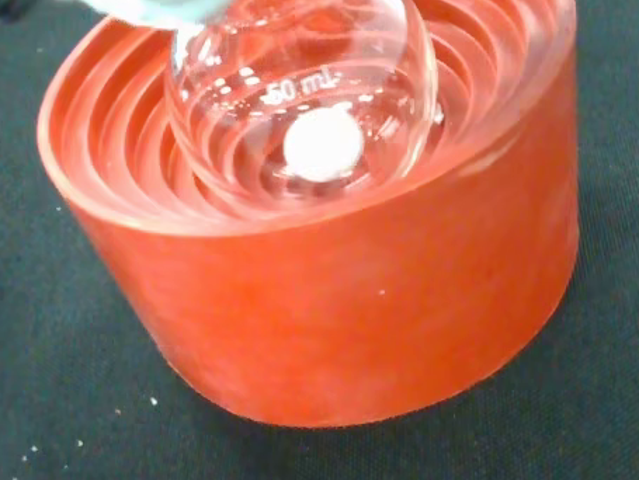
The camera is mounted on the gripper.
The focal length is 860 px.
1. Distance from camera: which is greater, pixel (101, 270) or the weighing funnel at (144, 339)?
weighing funnel not visible
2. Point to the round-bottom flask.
(301, 89)
